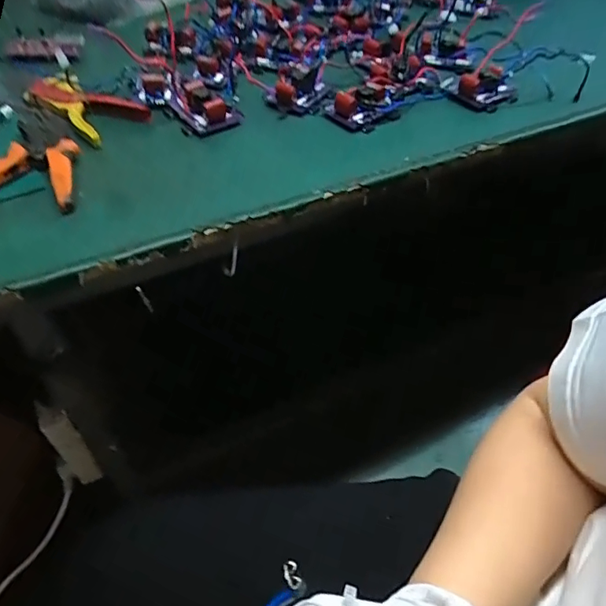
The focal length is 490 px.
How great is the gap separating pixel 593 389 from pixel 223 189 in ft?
1.661

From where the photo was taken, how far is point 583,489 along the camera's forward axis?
1.062ft

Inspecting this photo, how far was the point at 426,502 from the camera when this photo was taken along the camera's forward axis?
0.471 metres

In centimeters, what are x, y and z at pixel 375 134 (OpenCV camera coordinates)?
(9.7, -22.8, 66.3)

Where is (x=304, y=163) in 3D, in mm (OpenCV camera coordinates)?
(3, -192, 676)

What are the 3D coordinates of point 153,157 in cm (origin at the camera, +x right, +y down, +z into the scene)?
(-19.3, -18.8, 63.7)

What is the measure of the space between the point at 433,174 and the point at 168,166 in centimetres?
34.0

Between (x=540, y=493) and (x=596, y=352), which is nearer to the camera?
(x=596, y=352)

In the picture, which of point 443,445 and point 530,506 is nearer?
point 530,506

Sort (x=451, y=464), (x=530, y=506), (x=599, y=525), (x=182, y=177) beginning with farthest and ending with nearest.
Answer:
(x=451, y=464) > (x=182, y=177) > (x=530, y=506) > (x=599, y=525)

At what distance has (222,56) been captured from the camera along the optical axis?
2.456ft

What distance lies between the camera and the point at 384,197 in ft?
1.977

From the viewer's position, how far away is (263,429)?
3.021ft

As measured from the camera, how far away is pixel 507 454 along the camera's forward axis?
1.141 feet

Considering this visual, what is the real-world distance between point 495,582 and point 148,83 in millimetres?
704

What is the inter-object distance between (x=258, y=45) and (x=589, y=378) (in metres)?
0.708

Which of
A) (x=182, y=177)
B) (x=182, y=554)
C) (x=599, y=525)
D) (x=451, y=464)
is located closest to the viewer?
(x=599, y=525)

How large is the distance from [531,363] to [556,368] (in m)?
0.752

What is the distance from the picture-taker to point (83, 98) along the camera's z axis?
668 mm

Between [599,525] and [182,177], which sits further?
[182,177]

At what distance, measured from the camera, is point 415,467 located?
1111mm

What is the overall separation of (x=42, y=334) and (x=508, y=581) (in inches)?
19.03

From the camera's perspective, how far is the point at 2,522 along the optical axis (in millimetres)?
998
